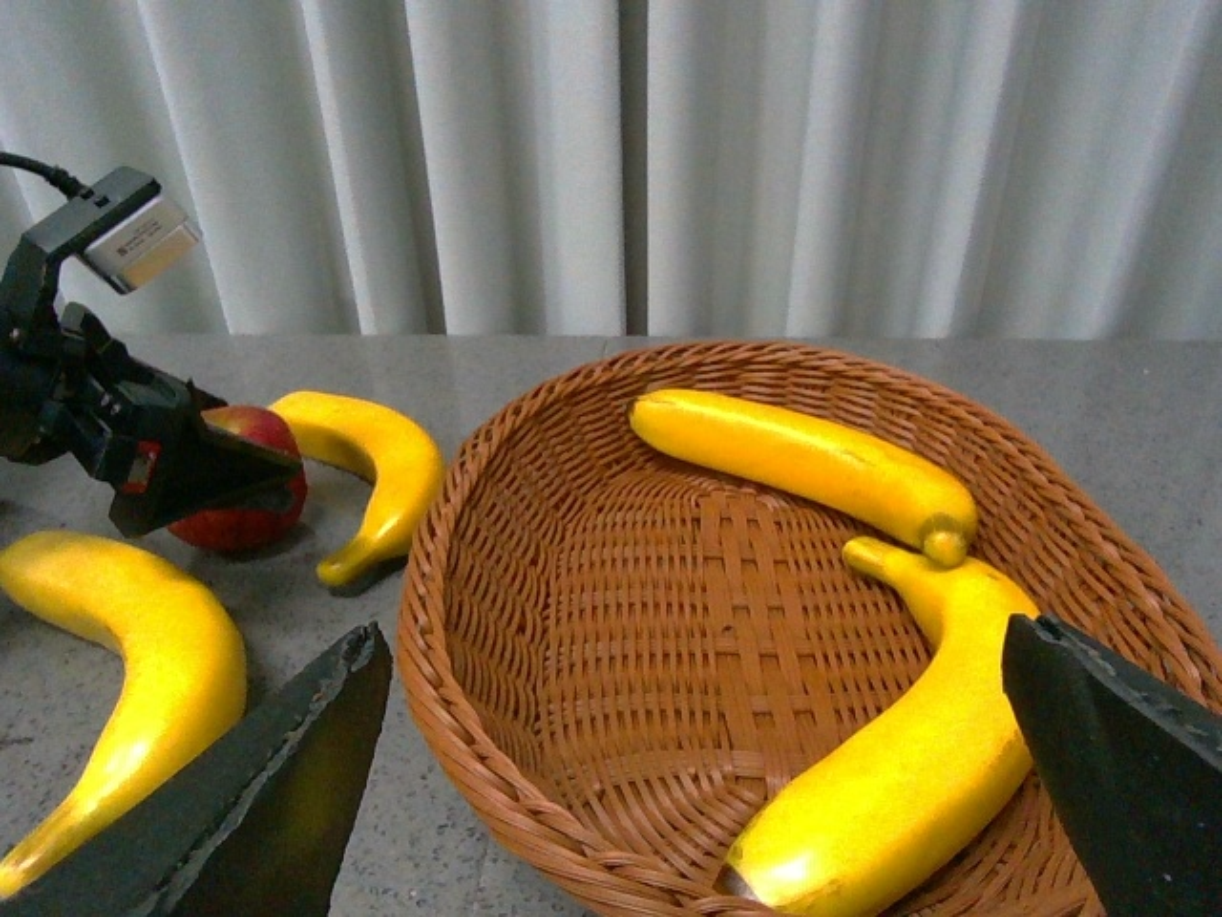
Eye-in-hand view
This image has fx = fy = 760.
### If depth is the z coordinate along the optical axis, pointing away from the lens, is the depth of the apple lower than that of the slim banana seen at column 881, row 812?
No

### Which half of the frame is the worse place to drop a tool that must not touch the thick banana seen at column 846, row 469, right or left?
Right

### Suppose a bug flipped the camera feed horizontally. Would the apple then show up to the right or left of the thick banana seen at column 846, row 469?
Right

### If a portrait-mode effect kept the foreground crisp and blurred the background, which of the slim banana seen at column 881, row 812 or the thick banana seen at column 846, row 469 would end up blurrier?
The thick banana

### If the apple and the slim banana seen at column 881, row 812 traded places in a tray, with the apple moving to where the slim banana seen at column 881, row 812 is, which way in the image would the apple move, right or left?
Right

